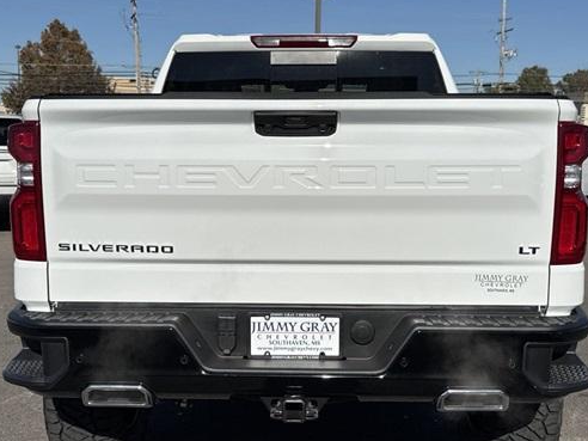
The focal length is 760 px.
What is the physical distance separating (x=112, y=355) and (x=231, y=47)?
268 centimetres

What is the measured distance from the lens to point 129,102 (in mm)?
3002

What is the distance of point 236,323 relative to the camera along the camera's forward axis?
3080mm

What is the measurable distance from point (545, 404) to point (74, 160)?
241 centimetres

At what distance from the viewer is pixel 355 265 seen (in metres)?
3.07

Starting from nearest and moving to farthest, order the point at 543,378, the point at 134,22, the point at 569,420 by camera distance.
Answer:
the point at 543,378 → the point at 569,420 → the point at 134,22

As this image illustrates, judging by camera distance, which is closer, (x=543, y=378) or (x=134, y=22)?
(x=543, y=378)

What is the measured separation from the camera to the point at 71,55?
6736 centimetres

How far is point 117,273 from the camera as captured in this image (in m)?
3.08

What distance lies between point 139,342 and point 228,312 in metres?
0.37

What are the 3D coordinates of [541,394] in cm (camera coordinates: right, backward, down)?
(99, -303, 70)

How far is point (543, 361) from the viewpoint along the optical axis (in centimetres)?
301

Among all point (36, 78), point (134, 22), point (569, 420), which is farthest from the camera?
point (36, 78)

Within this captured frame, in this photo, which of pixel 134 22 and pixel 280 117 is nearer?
pixel 280 117

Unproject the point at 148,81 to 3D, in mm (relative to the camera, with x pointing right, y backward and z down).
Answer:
(-11130, -58651, -10618)

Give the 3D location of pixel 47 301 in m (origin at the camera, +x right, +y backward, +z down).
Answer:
(-1.01, -3.09, 0.33)

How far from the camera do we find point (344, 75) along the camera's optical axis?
5223 mm

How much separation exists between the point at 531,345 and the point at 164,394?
1489mm

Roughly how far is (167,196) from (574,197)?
1.61 metres

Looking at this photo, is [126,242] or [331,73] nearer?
[126,242]

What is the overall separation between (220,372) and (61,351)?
643 millimetres

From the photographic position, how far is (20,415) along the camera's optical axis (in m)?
4.53

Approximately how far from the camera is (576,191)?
3029 millimetres
